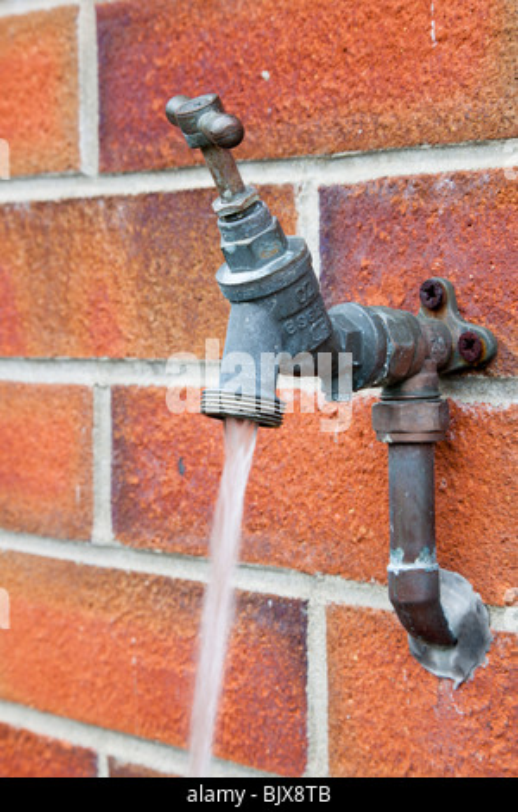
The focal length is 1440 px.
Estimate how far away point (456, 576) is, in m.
0.508
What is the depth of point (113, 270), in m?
0.588
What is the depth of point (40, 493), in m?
0.617
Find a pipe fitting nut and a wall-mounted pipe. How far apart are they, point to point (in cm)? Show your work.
Pipe fitting nut: pixel (411, 420), depth ≈ 48.6 cm
Wall-mounted pipe: pixel (411, 538), depth ≈ 48.8 cm
Difference in the image plane ≈ 4.0 cm
Depth difference = 48.8 - 48.6 = 0.2 cm
Straight-line distance = √(difference in the image plane² + depth difference²) = √(4.0² + 0.2²) = 4.0 cm
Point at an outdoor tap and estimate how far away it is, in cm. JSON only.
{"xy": [368, 353], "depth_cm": 46.4}
